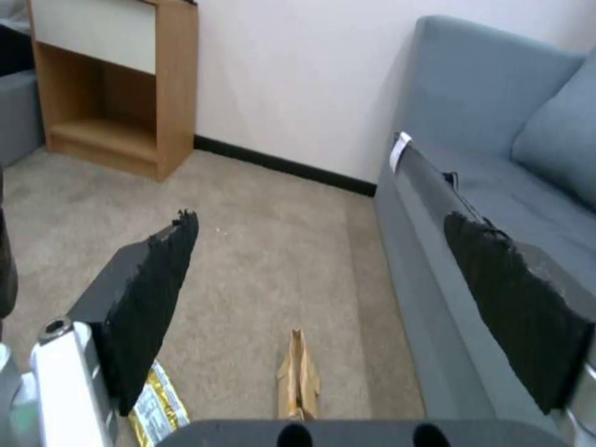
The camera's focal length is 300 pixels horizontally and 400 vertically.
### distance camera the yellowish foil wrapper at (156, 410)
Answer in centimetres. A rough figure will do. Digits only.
48

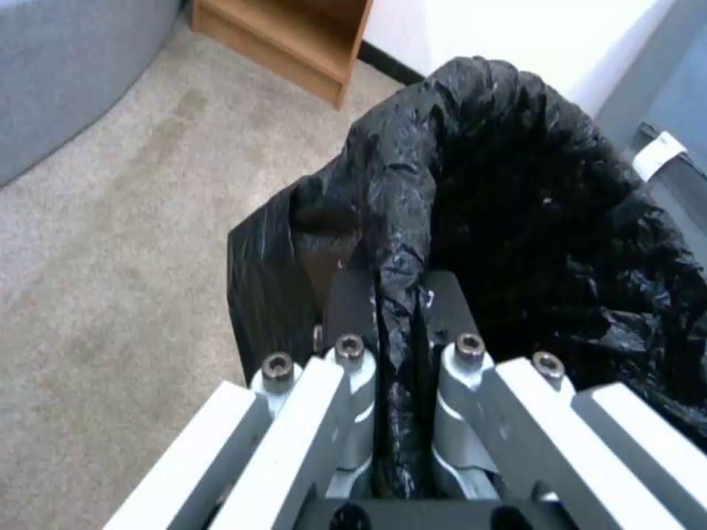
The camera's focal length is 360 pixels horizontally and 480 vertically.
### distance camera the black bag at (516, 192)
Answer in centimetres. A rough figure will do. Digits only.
19

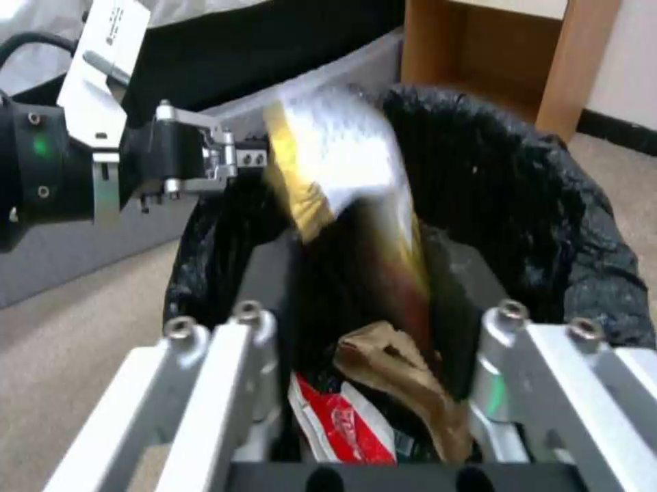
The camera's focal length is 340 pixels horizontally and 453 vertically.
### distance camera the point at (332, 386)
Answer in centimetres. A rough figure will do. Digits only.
35

